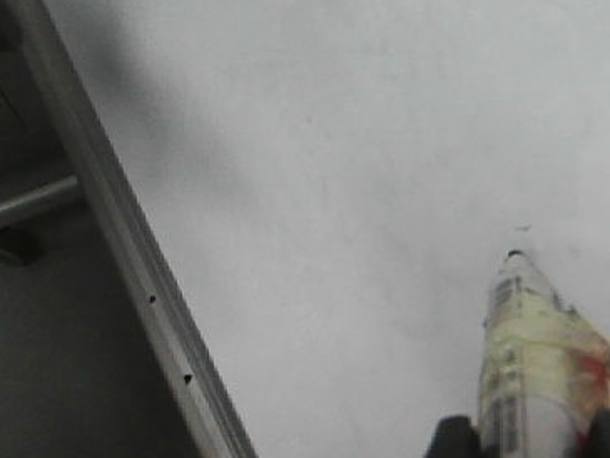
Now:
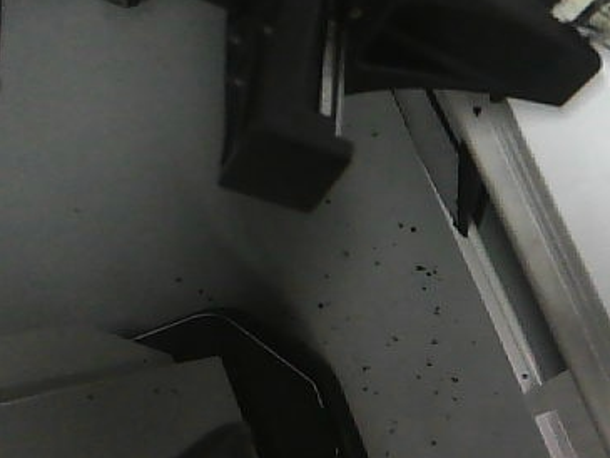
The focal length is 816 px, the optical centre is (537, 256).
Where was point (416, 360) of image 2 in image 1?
out of view
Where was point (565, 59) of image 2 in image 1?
moved
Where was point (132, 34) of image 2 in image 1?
[26, 291]
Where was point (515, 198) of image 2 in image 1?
out of view
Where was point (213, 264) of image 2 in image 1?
out of view
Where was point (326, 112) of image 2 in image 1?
moved
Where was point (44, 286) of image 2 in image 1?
out of view
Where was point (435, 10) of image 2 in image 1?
moved
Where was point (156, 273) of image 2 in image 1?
out of view
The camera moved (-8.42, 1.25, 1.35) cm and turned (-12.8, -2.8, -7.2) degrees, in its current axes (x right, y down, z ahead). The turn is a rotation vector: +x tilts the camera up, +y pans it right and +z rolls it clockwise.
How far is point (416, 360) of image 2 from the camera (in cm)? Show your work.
Same point in image 1: out of view, so can't triangulate
Depth ≈ 113.2 cm
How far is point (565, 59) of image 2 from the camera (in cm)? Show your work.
Same point in image 1: it moved, so can't triangulate
Depth ≈ 21.9 cm
